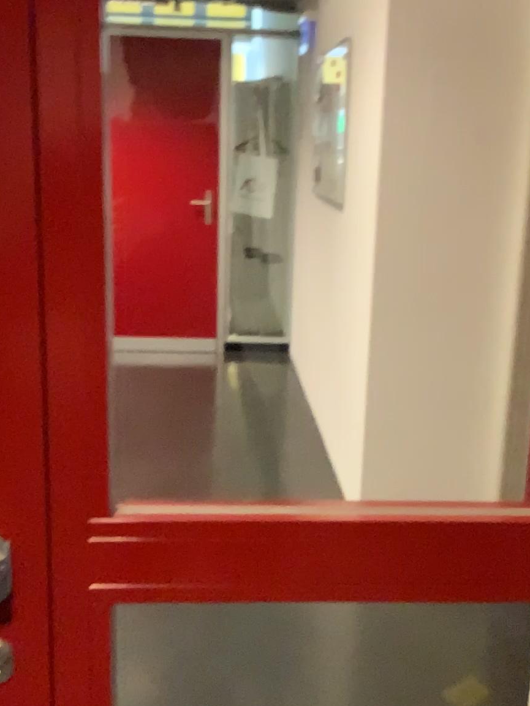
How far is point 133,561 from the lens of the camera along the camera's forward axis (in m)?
0.98

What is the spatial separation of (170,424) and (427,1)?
2046 mm

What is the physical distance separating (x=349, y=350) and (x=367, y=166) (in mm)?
754

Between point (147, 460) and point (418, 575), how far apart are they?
1191 millimetres

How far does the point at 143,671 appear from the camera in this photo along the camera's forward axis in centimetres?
276

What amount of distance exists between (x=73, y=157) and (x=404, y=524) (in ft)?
1.57

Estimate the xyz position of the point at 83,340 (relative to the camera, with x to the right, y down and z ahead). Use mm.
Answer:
(-169, -11, 925)

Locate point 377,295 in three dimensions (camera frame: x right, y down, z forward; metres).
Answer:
(0.42, -0.21, 3.68)

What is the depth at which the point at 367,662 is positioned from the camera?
112 inches

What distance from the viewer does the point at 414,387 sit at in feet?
12.3

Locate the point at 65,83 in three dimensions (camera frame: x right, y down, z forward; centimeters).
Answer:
(-17, -23, 87)

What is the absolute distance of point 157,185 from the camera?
1952mm

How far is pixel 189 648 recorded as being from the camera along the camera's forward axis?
287cm

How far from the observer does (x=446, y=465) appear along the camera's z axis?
3812mm

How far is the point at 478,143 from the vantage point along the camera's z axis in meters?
3.59

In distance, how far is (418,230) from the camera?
3627 mm
